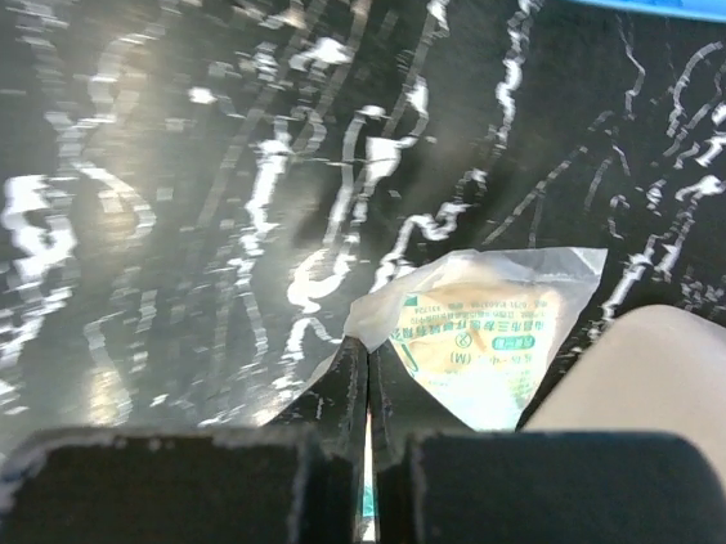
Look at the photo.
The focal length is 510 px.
Tell me the distance between the camera and point (712, 160). 23.3 centimetres
What's the depth of point (684, 98) in this frame? 22.0 centimetres
I want to know how far point (246, 107) is from the camera. 21.4 centimetres
From this vantage point, how far off is point (269, 120)? 21.7 centimetres
How far does the camera sit from point (536, 208)? 24.0 centimetres
